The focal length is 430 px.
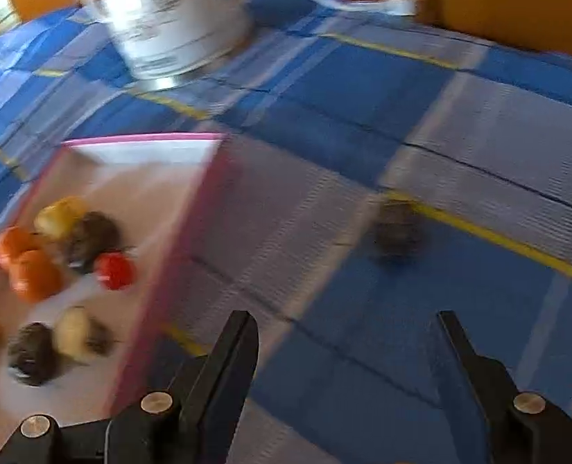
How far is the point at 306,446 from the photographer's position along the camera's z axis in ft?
0.664

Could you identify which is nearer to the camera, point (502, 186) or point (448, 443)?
point (448, 443)

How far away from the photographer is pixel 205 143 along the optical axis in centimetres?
31.3

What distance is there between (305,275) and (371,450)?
0.371 feet

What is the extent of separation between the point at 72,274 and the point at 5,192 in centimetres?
19.4

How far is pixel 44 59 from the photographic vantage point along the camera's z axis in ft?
2.159

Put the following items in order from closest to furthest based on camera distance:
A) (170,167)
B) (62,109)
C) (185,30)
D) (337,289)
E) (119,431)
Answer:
(119,431) → (337,289) → (170,167) → (185,30) → (62,109)

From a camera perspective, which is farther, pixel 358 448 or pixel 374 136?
pixel 374 136

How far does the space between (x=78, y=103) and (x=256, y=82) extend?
0.805 feet

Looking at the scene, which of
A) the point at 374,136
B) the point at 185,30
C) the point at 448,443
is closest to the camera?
the point at 448,443

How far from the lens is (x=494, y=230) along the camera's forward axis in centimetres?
24.6

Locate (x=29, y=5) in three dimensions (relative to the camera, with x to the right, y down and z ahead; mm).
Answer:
(-869, -708, 1063)

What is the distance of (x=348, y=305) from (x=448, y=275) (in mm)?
62

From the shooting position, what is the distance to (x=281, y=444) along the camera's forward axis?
205 millimetres

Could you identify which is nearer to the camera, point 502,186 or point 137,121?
point 502,186

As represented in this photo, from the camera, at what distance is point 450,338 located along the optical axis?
4.02 inches

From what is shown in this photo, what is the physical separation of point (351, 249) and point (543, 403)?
0.640 ft

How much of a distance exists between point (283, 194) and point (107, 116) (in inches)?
10.01

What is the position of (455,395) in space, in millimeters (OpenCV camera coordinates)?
(38, 39, 88)

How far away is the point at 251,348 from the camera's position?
10.6 cm

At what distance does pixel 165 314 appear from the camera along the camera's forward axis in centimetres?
25.5

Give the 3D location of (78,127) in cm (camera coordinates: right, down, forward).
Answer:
(-23.8, -11.2, 43.2)

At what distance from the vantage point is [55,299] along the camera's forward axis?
0.972 ft
